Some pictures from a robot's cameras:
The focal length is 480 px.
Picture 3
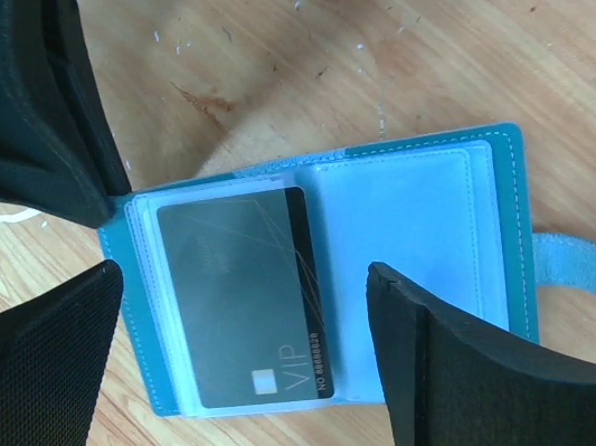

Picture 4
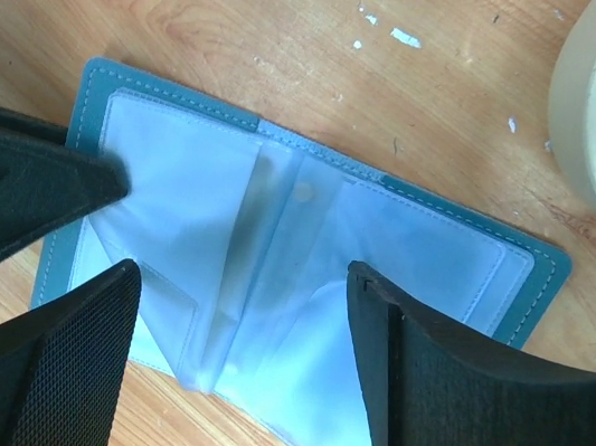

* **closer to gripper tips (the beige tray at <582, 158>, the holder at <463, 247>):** The holder
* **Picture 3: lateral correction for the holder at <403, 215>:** Right
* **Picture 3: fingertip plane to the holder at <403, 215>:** 0.029 meters
